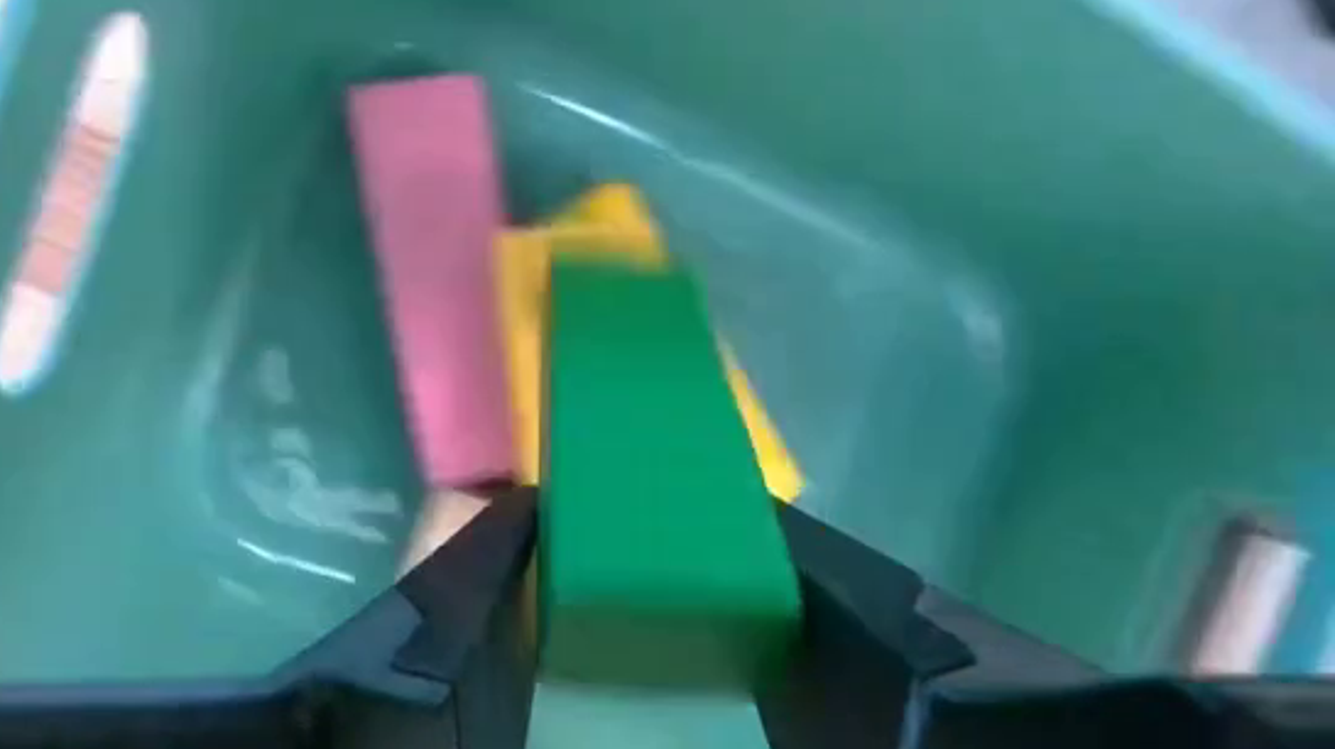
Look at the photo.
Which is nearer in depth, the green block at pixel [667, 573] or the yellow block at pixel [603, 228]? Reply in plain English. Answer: Looking at the green block at pixel [667, 573] and the yellow block at pixel [603, 228], what sits nearer the lens is the green block.
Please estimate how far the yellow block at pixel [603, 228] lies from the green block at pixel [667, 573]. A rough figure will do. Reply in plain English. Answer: The estimated distance from the green block at pixel [667, 573] to the yellow block at pixel [603, 228] is 3in.
